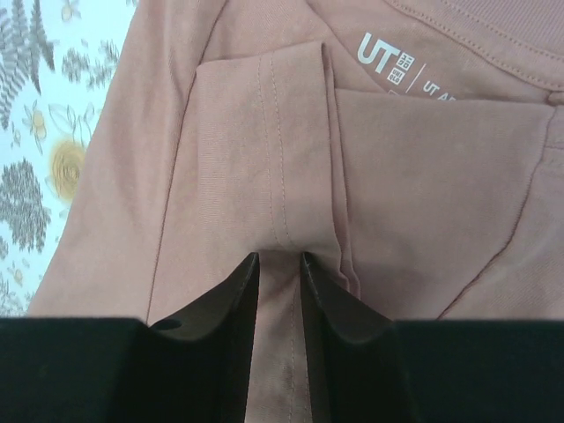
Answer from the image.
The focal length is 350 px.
Q: In this picture, how far from the camera is the spot at pixel (389, 47) in cm? No need to be exact. Just the number.
A: 13
Q: Is the spot at pixel (202, 239) nearer the camera than the spot at pixel (468, 204) is?
A: No.
Q: depth from camera for the spot at pixel (299, 325)
Use cm. No need to be exact. Just the number.
A: 16
Q: Please verify whether the lens is less than 13 centimetres from the spot at pixel (173, 202).
A: No.
Q: Work out how far the spot at pixel (328, 361) is from the camera's viewpoint. Use cm. No need to be exact. Just the number.
A: 7
